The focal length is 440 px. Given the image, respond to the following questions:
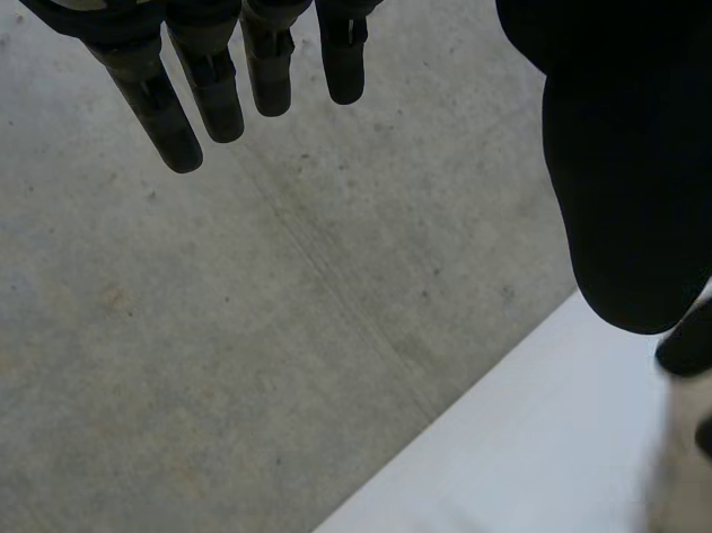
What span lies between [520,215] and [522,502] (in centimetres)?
47.5

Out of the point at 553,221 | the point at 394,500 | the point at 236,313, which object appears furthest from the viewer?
the point at 553,221

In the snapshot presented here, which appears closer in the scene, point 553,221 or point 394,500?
point 394,500

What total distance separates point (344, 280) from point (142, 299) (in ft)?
0.896

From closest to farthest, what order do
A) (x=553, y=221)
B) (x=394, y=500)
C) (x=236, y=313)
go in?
(x=394, y=500)
(x=236, y=313)
(x=553, y=221)

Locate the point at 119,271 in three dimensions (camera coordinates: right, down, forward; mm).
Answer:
(-312, 6, 581)

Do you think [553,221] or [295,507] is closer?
[295,507]

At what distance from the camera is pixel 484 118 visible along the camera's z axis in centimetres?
73.9

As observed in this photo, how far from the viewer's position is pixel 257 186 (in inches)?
25.16

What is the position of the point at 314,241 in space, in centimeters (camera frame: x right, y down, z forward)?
(-6.0, -3.6, 64.4)

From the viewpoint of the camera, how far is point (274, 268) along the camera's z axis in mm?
626

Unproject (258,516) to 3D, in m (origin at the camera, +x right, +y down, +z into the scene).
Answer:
(-0.127, 0.327, 0.572)

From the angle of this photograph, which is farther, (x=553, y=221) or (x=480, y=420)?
(x=553, y=221)

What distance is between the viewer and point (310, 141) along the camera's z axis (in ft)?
2.189

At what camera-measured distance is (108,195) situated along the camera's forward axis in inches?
23.33

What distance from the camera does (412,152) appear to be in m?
0.700

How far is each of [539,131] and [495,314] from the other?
13.13 inches

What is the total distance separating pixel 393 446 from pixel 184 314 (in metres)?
0.342

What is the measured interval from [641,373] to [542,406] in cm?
10.6

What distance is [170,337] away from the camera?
1.910 feet

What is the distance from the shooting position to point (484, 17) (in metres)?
0.771

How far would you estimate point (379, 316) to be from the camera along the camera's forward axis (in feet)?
2.128

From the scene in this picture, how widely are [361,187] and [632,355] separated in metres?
0.413
